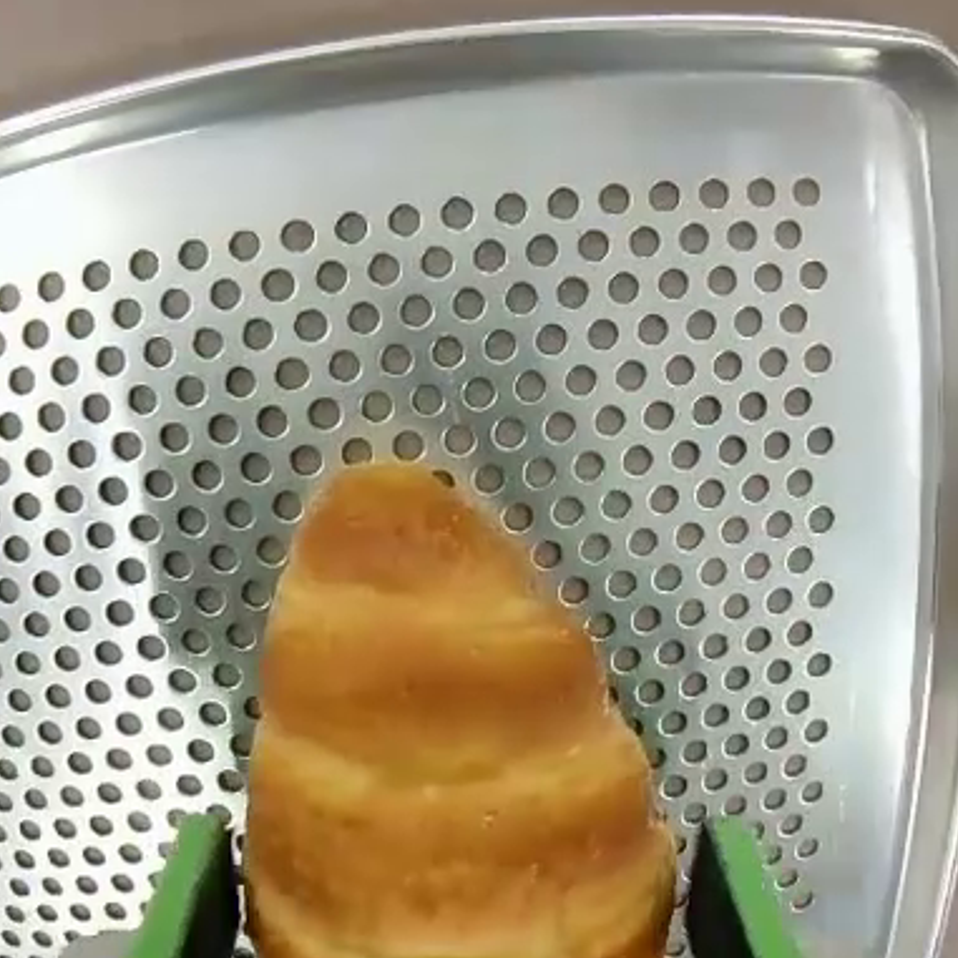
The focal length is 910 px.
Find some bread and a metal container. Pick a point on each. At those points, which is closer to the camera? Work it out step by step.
Bread: pixel (463, 848), depth ~ 10.9 cm
Metal container: pixel (11, 403), depth ~ 13.6 cm
Depths: 10.9 < 13.6
Closer: bread
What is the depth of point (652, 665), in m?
0.157
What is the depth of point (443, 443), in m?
0.143
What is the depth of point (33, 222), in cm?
12.6
